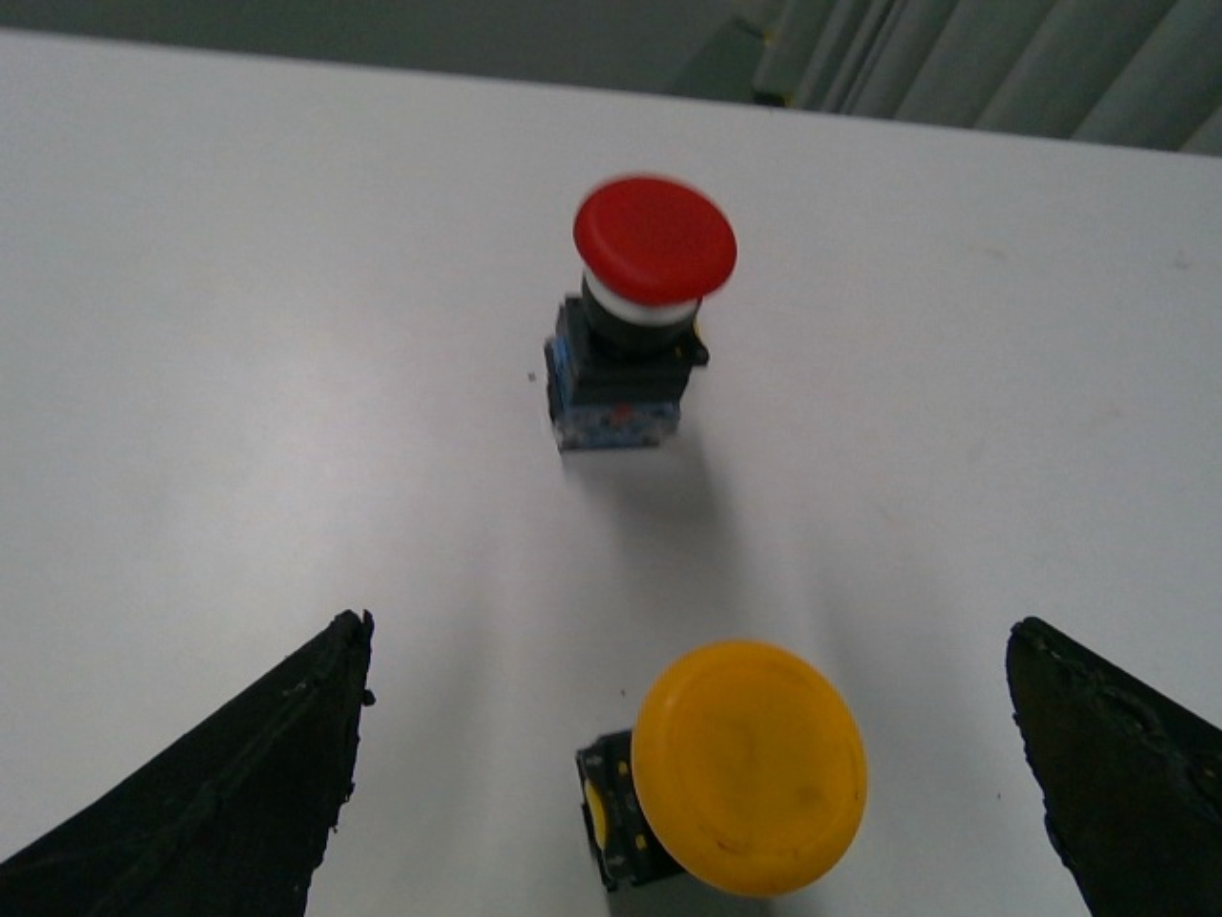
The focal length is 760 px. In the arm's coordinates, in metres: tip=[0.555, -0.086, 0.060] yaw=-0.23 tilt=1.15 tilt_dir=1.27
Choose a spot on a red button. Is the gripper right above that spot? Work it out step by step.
Red button: at (640, 316)
Spot straight below the gripper: (632, 705)
Offset right in the image ≈ 0.002 m
Offset up in the image ≈ 0.090 m
Image right, in the arm's axes = (cos(yaw), sin(yaw)) = (cos(-0.23), sin(-0.23)) = (0.974, -0.228)
Image up, in the arm's axes = (-sin(yaw), cos(yaw)) = (0.228, 0.974)
Move = offset right × image right + offset up × image up = 0.002 × (0.974, -0.228) + 0.090 × (0.228, 0.974) = (0.022, 0.087) m
Target = tip + move = (0.555, -0.086) + (0.022, 0.087) = (0.577, 0.001) m
Length of the move = √(0.022² + 0.087²) = 0.090 m
Lined up (within 0.02 m)? 0.090 ≥ 0.02, so no
